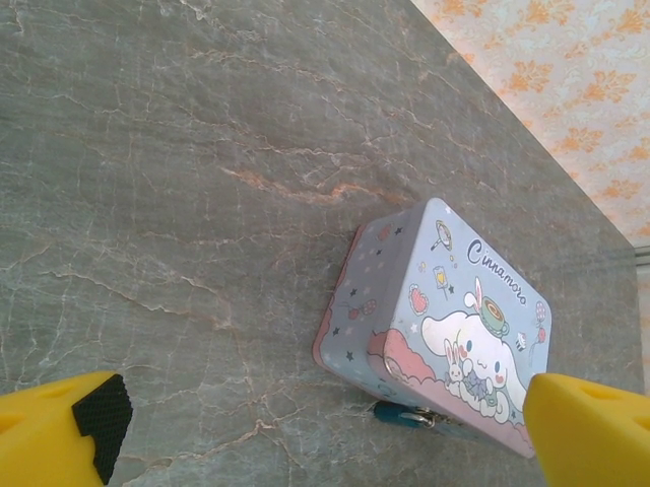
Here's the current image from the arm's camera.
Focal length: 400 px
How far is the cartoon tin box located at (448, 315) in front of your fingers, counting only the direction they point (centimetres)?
14.8 cm

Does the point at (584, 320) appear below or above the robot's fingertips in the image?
above

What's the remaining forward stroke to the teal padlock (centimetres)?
13.9 cm

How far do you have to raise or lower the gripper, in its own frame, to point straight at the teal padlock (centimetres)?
16.6 cm down

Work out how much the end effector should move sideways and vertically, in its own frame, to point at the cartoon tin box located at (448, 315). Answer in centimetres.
8.1 cm to the right, 8.4 cm down

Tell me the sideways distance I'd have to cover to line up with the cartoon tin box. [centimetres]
8.1 cm to the right

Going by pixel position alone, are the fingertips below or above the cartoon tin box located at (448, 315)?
below

